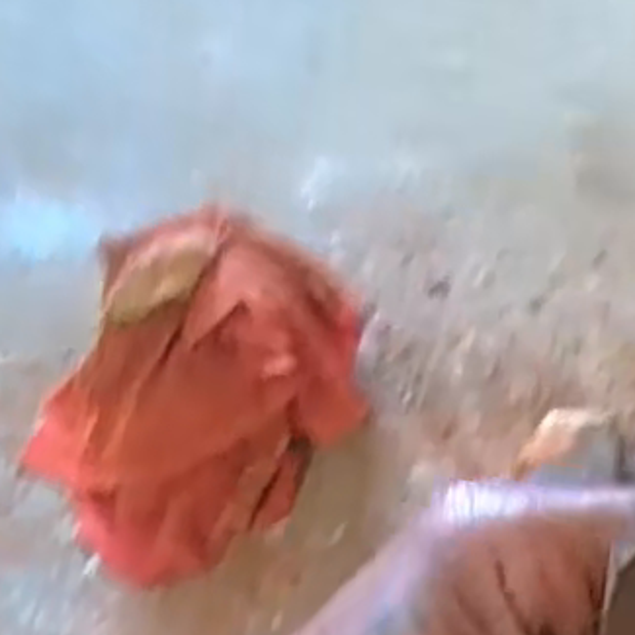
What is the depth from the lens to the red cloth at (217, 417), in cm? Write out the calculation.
Edges: (304, 253), (79, 538)
Physical span parallel to the image plane ≈ 20.9 cm
Apparent span = √((304 − 79)² + (538 − 253)²) = 363 px
Focal length ≈ 1250 px
Distance from the camera = focal length × physical span / apparent span = 1250 × 20.9 / 363 = 72.0 cm
